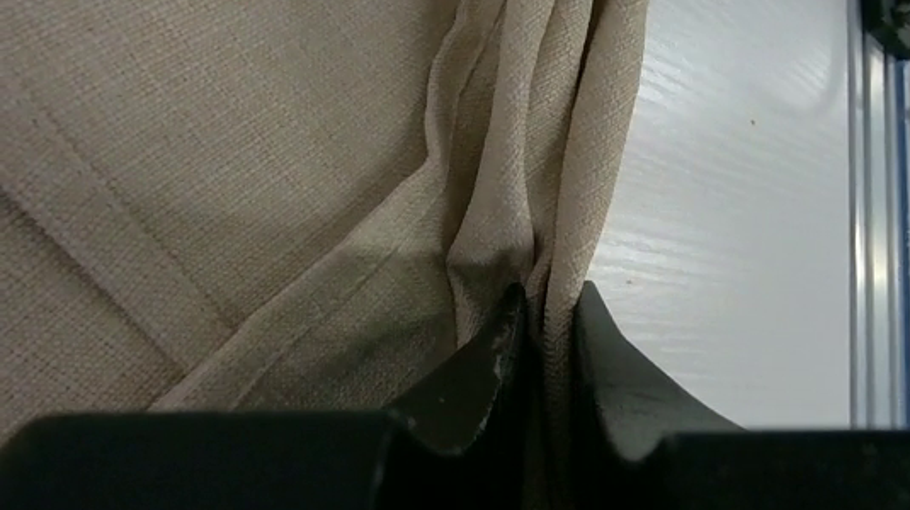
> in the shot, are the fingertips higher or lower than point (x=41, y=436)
Higher
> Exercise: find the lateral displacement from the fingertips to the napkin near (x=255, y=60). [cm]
5.1 cm left
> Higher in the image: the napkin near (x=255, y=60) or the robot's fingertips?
The napkin near (x=255, y=60)
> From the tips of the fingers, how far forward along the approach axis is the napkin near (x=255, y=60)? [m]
Roughly 0.015 m
